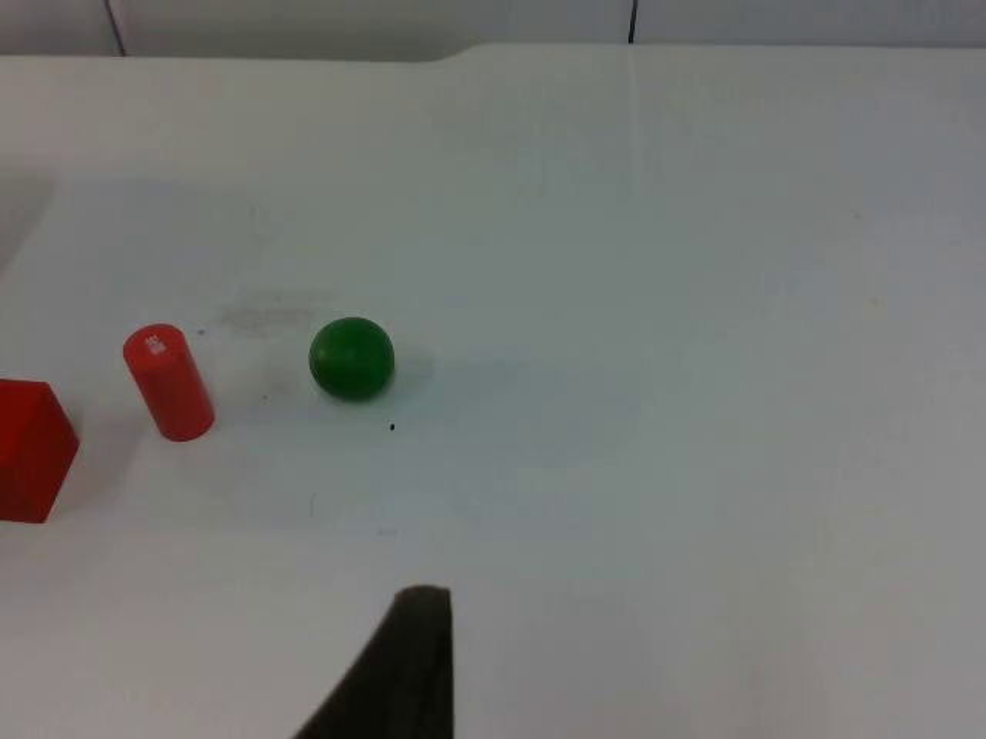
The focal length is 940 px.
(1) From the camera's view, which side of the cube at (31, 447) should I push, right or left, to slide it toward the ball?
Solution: left
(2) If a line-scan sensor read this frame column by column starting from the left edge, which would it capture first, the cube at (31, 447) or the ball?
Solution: the cube
